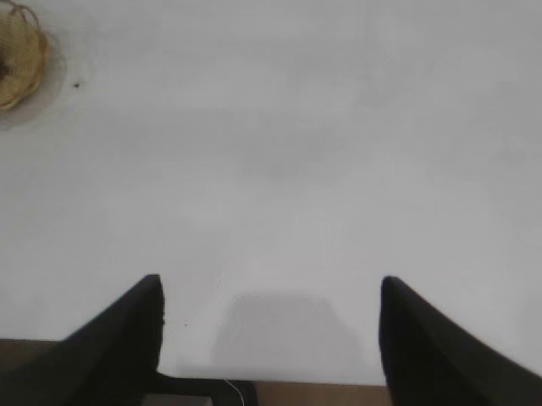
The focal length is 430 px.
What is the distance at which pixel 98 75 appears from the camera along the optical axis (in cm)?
40.7

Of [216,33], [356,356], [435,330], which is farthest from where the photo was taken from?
[216,33]

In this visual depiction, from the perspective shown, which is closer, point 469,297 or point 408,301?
point 408,301

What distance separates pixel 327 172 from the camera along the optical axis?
0.377 meters

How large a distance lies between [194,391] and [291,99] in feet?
0.839

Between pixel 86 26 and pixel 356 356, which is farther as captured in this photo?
pixel 86 26

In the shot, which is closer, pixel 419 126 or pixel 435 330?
pixel 435 330

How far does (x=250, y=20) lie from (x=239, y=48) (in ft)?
0.101

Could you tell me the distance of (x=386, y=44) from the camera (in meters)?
0.412

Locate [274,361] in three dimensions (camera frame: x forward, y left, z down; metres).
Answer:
(0.333, -0.001, 0.128)

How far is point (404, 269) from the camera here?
1.154ft

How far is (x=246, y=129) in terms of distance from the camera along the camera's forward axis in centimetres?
39.0

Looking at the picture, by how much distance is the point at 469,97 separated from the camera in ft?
1.302

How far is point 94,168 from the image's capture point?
1.249 feet

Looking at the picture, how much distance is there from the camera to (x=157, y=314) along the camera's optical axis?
112 mm

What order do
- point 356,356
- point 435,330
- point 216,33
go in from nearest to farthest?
point 435,330 < point 356,356 < point 216,33

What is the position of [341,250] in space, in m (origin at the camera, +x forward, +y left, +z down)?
(0.357, -0.056, 0.047)

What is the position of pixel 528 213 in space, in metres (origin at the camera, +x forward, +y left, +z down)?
(0.364, -0.211, 0.016)

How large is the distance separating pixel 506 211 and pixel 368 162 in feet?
0.390

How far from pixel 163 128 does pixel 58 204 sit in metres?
0.110

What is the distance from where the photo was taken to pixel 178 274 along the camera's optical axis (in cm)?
35.3

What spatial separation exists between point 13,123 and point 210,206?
0.197m

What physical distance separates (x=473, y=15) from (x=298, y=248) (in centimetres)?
28.6
